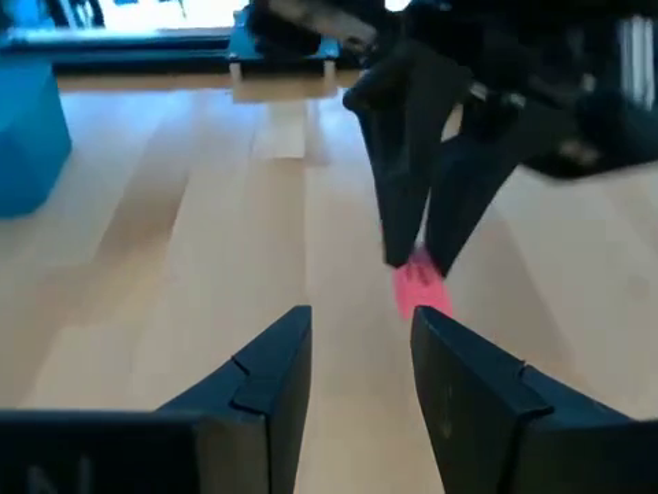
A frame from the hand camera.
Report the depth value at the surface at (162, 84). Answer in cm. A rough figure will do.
Around 50 cm.
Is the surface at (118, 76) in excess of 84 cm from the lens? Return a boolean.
False
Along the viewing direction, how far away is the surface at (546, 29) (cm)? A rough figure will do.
Somewhere near 17 cm.
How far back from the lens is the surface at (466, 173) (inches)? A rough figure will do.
It's about 7 in away.
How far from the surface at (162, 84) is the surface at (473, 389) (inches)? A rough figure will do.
Just about 21 in.
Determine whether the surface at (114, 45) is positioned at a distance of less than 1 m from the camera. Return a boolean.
True
